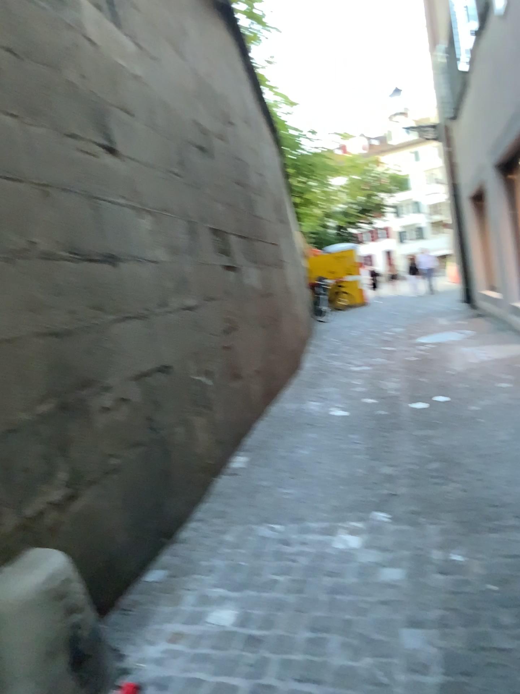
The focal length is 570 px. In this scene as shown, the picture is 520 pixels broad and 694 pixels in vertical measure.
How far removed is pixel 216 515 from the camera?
3.02 m

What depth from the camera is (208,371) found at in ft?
11.3

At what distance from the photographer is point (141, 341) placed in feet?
9.12

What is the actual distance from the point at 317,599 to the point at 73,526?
102cm

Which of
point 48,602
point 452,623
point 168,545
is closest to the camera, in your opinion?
point 48,602

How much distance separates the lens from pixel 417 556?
237cm

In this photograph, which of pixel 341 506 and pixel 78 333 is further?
pixel 341 506

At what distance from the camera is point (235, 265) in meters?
4.32

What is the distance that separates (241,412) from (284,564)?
1.68 metres

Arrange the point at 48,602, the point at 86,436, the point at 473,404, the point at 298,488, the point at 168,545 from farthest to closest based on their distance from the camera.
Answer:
the point at 473,404, the point at 298,488, the point at 168,545, the point at 86,436, the point at 48,602

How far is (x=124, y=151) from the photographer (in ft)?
9.80

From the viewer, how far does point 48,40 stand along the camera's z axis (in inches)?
100

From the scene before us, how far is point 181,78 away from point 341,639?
3745 mm

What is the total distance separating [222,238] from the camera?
4.08 meters

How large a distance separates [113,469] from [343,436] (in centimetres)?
194

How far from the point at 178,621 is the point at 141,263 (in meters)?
1.65

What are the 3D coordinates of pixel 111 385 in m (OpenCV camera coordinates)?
(-0.66, 0.20, 2.57)

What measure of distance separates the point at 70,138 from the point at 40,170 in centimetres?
31

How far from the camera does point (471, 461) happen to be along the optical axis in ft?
10.7

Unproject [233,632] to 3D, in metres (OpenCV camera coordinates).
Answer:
(-0.09, 1.05, 2.06)

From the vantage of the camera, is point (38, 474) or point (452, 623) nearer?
point (452, 623)

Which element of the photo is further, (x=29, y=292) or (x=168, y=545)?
(x=168, y=545)

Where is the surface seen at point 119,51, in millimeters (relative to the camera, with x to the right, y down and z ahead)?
(-834, -1719, 3426)
